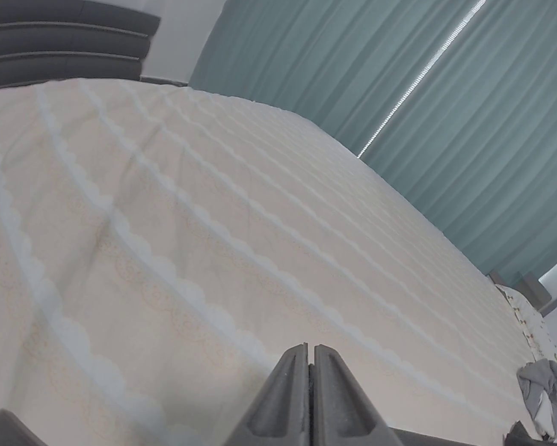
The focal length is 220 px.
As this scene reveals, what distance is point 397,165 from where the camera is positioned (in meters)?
1.306

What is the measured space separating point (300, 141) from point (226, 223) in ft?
1.749

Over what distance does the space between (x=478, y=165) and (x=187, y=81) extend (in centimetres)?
244.4

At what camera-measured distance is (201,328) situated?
14.1 cm

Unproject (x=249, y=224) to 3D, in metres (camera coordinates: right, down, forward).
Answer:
(-0.033, 0.001, 0.252)

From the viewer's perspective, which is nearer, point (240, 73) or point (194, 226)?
point (194, 226)

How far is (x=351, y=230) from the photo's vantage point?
37.8 centimetres

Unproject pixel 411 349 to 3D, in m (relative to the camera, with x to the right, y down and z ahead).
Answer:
(0.163, 0.158, 0.220)

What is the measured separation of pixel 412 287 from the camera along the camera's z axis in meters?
0.341

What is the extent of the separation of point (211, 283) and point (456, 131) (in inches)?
61.94

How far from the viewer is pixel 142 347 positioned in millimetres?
113

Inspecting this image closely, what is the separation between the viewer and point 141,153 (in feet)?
0.799

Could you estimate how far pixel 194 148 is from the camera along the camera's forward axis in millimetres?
311

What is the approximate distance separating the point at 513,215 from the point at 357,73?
4.702 feet

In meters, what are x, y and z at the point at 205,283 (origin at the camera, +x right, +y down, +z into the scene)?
(-0.058, 0.047, 0.169)

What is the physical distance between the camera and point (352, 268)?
0.289m

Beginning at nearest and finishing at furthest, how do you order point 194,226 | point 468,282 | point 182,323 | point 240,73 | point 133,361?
point 133,361 → point 182,323 → point 194,226 → point 468,282 → point 240,73

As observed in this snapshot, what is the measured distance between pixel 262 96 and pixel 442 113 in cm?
126.9

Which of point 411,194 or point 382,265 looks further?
point 411,194

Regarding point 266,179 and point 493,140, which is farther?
point 493,140

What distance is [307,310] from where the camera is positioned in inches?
7.78

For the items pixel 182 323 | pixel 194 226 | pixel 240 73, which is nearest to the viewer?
pixel 182 323

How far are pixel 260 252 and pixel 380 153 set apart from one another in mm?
1390
